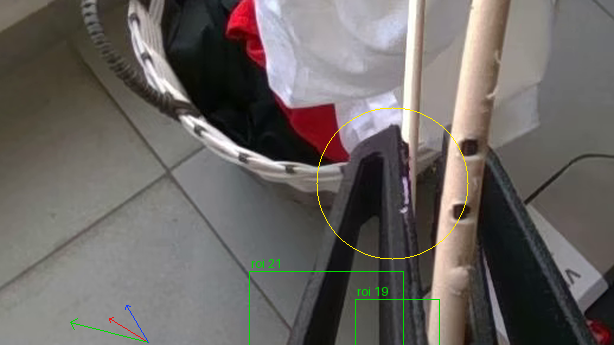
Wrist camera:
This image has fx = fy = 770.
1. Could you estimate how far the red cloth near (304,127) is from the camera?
647 mm
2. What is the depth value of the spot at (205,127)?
630 mm
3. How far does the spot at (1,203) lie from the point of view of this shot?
941 mm
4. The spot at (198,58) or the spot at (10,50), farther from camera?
the spot at (10,50)
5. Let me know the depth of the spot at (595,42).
1014 mm
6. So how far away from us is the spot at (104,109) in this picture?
985 mm
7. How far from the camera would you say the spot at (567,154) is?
960 mm
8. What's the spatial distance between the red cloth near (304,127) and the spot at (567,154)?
456 mm
